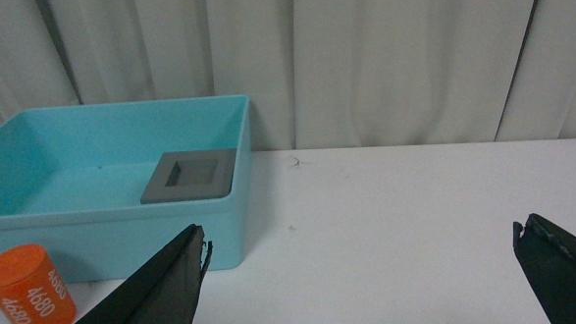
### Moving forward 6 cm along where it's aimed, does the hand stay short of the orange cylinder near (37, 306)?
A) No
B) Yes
B

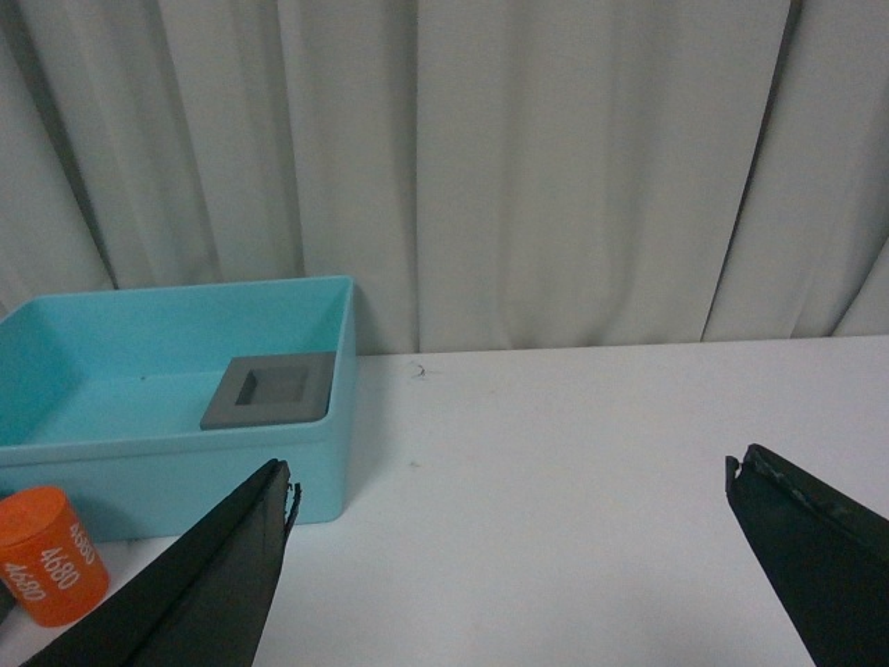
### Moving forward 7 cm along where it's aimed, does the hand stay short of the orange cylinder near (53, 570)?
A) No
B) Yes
B

